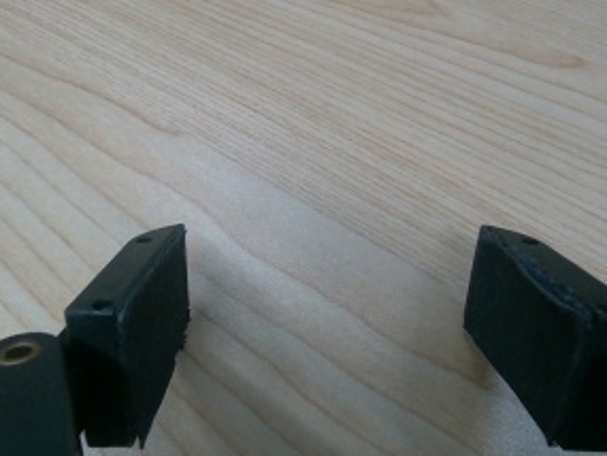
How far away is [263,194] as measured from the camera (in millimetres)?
126

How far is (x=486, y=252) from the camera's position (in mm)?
88

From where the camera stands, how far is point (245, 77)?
14.9 cm

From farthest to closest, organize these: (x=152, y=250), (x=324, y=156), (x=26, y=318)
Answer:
(x=324, y=156)
(x=26, y=318)
(x=152, y=250)

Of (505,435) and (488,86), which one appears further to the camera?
(488,86)

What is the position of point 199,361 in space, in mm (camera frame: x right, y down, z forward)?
(-24, 30, 103)

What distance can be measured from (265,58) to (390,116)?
0.05 metres

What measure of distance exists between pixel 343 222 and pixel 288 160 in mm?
25

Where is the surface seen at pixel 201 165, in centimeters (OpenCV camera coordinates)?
(-2.9, -1.8, 13.1)

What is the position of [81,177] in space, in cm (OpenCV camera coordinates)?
(-6.3, -1.4, 12.8)

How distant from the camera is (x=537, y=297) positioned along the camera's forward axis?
73 millimetres

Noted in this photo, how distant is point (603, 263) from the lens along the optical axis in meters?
0.12

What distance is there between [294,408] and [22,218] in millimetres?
88

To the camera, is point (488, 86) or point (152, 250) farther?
point (488, 86)

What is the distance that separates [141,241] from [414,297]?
0.210 ft

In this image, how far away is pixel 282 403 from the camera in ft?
0.32

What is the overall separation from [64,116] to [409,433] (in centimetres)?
13.1

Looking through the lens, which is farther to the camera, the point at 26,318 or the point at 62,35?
the point at 62,35

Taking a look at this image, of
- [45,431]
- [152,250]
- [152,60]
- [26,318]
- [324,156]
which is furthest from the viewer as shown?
[152,60]

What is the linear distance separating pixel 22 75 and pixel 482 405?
16.6cm

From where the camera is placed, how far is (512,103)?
0.14 metres

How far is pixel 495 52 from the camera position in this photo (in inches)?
6.13

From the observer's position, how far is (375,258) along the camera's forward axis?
0.382 feet
